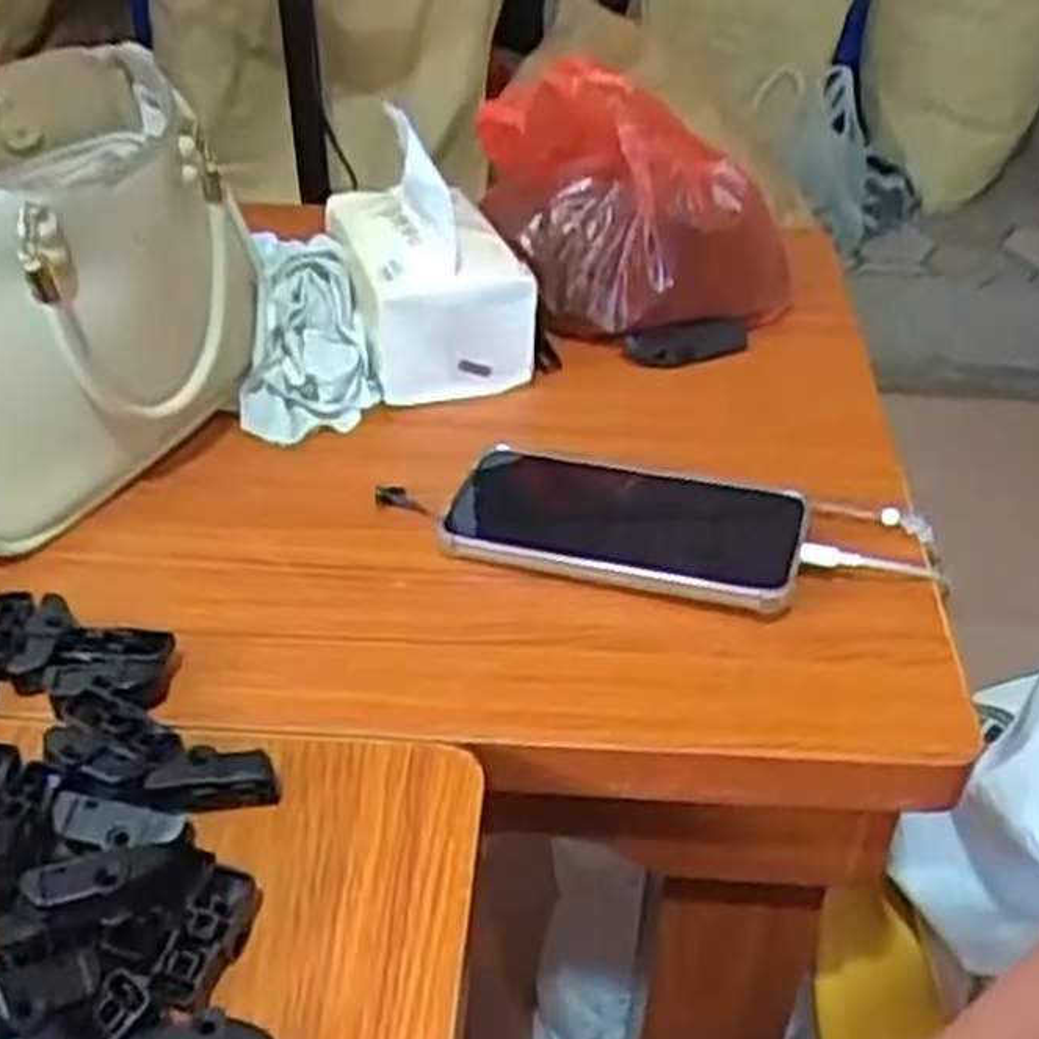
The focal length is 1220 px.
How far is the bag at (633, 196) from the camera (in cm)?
72.1
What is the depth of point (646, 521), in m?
0.586
